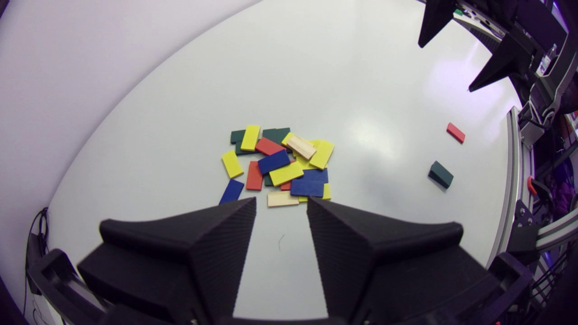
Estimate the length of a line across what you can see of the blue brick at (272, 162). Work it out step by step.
Physical size ≈ 4.2 cm
Endpoints: (259, 168), (288, 156)
Size in the image = √((288 - 259)² + (168 - 156)²) = 31 px
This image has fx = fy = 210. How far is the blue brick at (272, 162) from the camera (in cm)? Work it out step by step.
Distance = focal length × physical size / size in the image = 210 × 4.2 / 31 = 28.5 cm
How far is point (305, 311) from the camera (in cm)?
18.8
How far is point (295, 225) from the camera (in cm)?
24.4
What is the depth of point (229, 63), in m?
0.426
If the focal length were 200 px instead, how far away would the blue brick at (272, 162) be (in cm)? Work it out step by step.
Distance = focal length × physical size / size in the image = 200 × 4.2 / 31 = 27.1 cm
